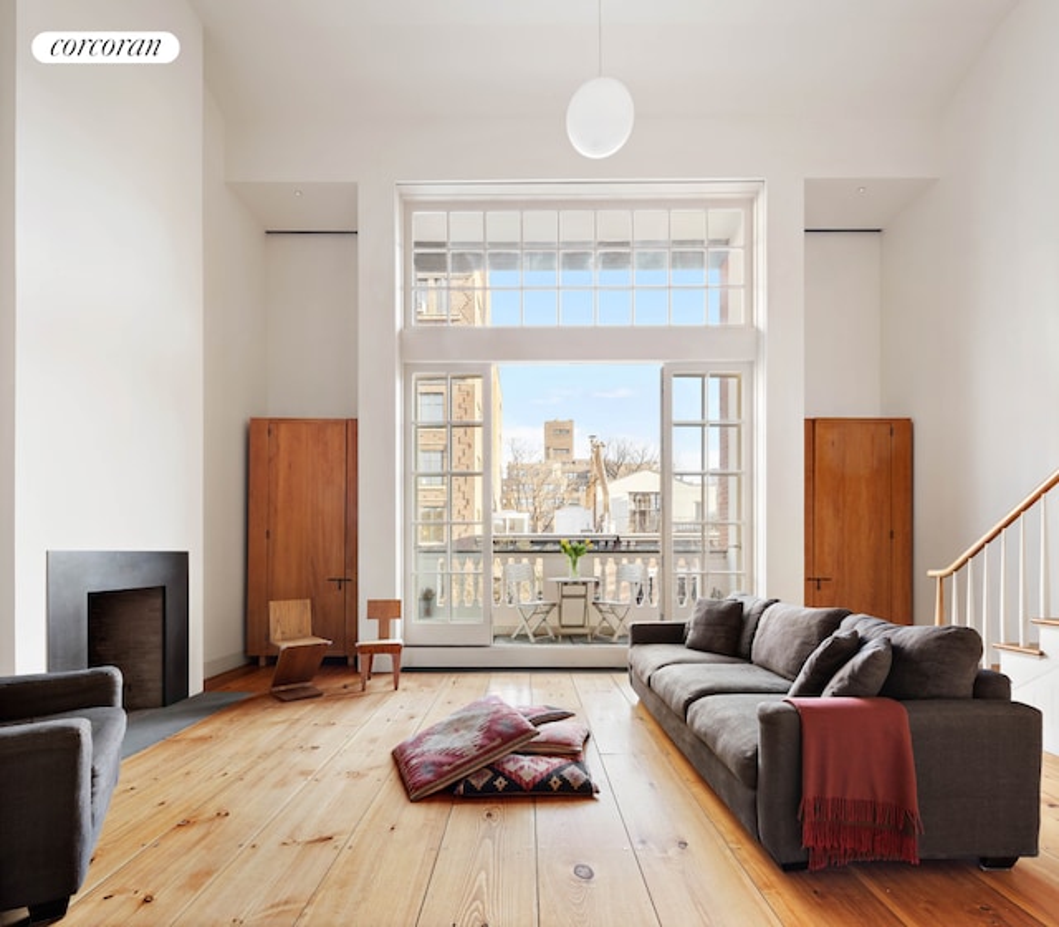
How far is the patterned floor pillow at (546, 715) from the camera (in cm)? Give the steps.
Opposite edges: (523, 716), (573, 712)
Real size ≈ 30.5 cm
Apparent size = √((573 - 523)² + (716 - 712)²) = 50 px
Focal length ≈ 840 px
Distance from the camera = focal length · real size / apparent size = 840 · 30.5 / 50 = 512.4 cm
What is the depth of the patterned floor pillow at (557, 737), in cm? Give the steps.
Opposite edges: (515, 751), (584, 749)
Real size ≈ 36.4 cm
Apparent size = √((584 - 515)² + (751 - 749)²) = 69 px
Distance from the camera = focal length · real size / apparent size = 840 · 36.4 / 69 = 443.1 cm
